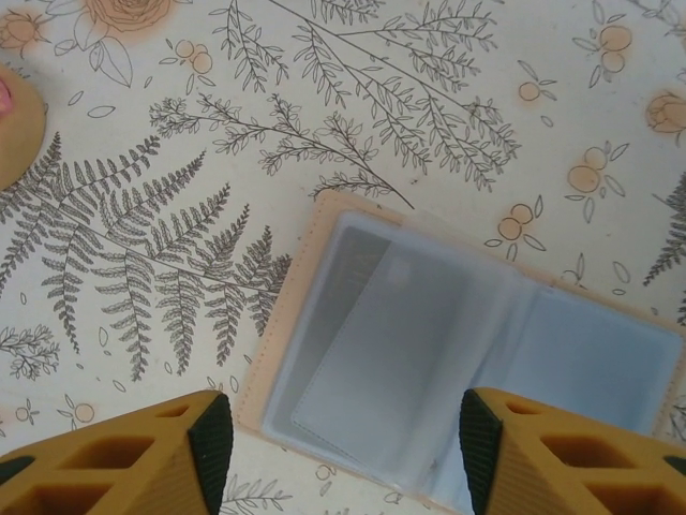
(1) How far off is pixel (188, 101) from whoever took this picture? No need to be exact.
Solution: 19 cm, roughly.
(2) Let me know the depth of pixel (391, 304). No need to be exact.
Solution: Pixel (391, 304) sits about 17 cm away.
(3) depth of pixel (402, 90)
No need to be exact.
Solution: About 18 cm from the camera.
(4) What's the length of the vector from pixel (391, 304) to pixel (249, 52)? No need to be exact.
Solution: It's about 13 cm.
(5) distance from camera to pixel (407, 325)? No need to be exact.
Solution: It's about 17 cm away.
(6) So how far away from us is pixel (278, 162) in this picture? No need to be exact.
Solution: 18 cm.
(7) Camera distance of pixel (249, 52)? No need to be exact.
Solution: 18 cm.
(8) From the viewpoint of this shot, is pixel (524, 60) under 30 cm away? (Y/N)
Solution: Y
